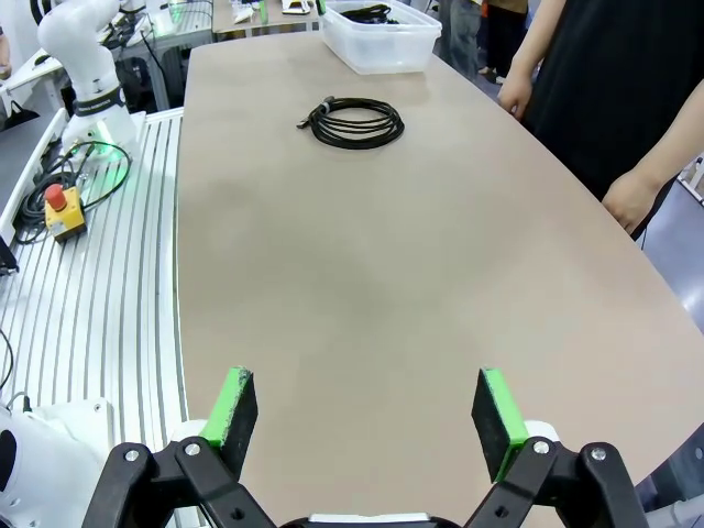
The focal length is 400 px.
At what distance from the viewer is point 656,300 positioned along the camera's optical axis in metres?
0.410

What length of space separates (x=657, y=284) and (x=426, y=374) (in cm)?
36.5

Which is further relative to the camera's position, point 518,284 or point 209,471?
point 518,284

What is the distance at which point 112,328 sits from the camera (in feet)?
1.703

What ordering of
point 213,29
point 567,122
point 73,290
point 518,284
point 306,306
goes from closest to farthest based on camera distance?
1. point 306,306
2. point 518,284
3. point 73,290
4. point 567,122
5. point 213,29

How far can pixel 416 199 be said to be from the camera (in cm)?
50.1

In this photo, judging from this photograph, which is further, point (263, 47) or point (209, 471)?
point (263, 47)

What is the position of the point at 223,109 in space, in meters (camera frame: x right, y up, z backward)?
(-0.233, 0.298, -0.652)

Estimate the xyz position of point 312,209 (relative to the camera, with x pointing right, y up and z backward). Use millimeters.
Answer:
(-49, 79, -481)

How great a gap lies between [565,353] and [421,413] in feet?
0.552

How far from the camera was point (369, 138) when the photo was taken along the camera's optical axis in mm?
578

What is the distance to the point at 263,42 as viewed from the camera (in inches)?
35.90

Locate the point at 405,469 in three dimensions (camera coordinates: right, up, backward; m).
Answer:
(0.042, -0.157, -0.292)

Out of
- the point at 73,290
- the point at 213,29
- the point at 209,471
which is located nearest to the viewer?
the point at 209,471

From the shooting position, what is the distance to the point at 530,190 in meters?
0.532

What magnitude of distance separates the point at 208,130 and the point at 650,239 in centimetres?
236.5

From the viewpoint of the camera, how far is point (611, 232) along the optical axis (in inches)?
19.14

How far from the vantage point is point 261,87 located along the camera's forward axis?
712mm

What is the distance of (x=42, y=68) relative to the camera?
1484mm

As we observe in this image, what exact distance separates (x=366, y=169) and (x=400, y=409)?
1.103 feet

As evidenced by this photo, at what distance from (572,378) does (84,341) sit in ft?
2.110

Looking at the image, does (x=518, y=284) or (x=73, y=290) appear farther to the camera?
(x=73, y=290)

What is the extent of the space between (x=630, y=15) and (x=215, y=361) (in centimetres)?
81.5
